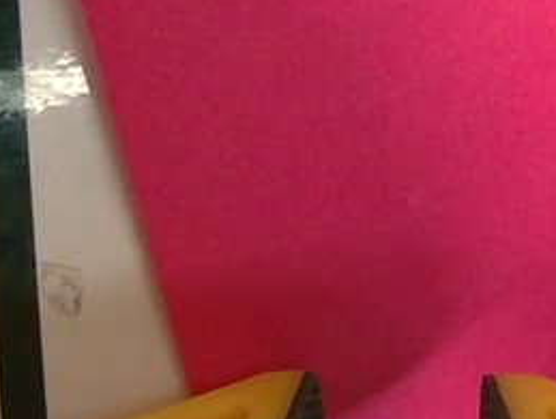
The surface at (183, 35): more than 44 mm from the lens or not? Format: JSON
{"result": true}
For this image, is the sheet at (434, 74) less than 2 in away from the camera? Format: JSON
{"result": false}
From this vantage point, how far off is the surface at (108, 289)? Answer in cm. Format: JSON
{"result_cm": 8.5}
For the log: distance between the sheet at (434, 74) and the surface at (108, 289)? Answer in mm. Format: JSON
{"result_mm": 42}
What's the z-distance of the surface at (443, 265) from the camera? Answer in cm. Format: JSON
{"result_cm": 10.2}
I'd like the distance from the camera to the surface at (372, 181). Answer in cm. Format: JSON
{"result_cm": 9.5}
